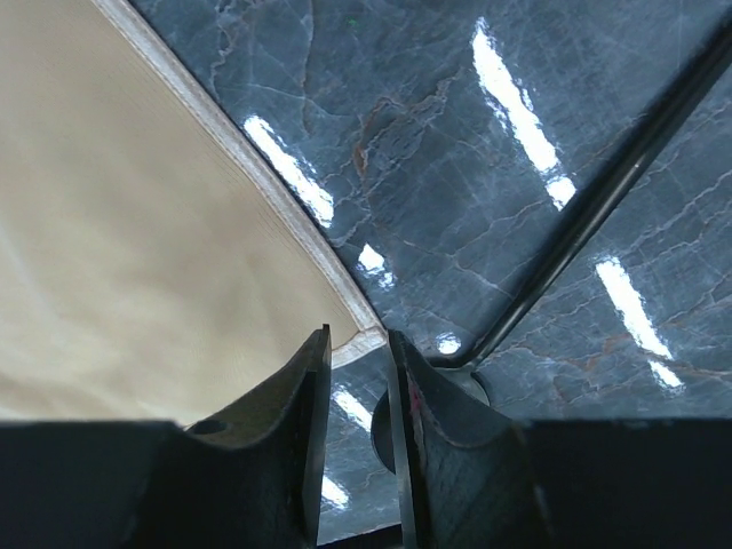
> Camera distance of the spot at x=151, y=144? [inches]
5.5 in
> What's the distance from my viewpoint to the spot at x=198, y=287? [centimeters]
17.2 cm
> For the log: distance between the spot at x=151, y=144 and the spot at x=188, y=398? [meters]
0.124 m
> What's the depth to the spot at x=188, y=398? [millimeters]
212 mm
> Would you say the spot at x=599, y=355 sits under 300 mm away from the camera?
yes
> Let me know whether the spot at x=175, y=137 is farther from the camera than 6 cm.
yes
